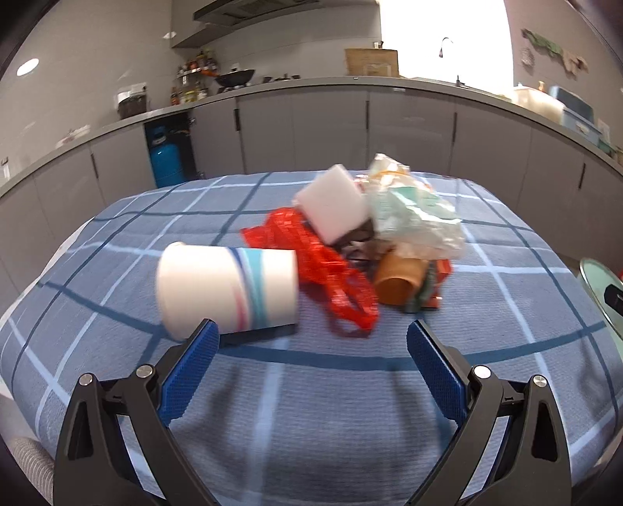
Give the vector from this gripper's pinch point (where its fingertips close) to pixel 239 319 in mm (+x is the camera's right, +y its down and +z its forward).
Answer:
(-45, 5, 10)

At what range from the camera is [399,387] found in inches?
4.97

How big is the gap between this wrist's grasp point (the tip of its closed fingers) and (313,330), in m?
0.041

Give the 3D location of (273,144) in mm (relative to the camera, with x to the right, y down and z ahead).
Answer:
(-228, -665, 1323)

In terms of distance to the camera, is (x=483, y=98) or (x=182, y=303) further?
(x=483, y=98)

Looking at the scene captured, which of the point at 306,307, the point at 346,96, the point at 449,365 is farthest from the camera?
the point at 346,96

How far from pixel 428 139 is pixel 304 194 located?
3.487 feet

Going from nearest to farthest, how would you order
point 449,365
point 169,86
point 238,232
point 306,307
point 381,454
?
point 449,365, point 381,454, point 306,307, point 238,232, point 169,86

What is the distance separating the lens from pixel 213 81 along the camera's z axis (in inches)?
66.14

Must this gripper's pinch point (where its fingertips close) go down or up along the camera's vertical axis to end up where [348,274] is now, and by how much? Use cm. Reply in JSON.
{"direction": "up", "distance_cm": 2.2}

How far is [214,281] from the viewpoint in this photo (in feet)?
0.455

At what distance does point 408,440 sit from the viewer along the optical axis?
9.6cm

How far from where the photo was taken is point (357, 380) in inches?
5.24

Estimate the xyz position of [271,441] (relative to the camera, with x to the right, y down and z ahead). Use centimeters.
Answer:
(-2.2, 10.2, 10.1)

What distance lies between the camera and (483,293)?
184 millimetres

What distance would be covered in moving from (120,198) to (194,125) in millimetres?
779

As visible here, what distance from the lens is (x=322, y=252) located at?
169mm

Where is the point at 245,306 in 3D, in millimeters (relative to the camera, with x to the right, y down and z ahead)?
(-40, 30, 139)

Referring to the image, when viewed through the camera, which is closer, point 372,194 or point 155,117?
point 372,194

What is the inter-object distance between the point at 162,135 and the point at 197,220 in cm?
166.5

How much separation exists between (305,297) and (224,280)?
7.5 cm

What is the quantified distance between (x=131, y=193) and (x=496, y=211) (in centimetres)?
170.0

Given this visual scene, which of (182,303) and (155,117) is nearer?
(182,303)

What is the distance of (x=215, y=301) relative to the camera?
135 millimetres

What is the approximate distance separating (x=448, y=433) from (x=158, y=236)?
384mm

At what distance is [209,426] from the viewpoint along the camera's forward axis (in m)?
0.107

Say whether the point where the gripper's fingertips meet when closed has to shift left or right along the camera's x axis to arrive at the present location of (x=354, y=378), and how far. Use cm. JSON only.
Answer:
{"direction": "right", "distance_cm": 2.6}
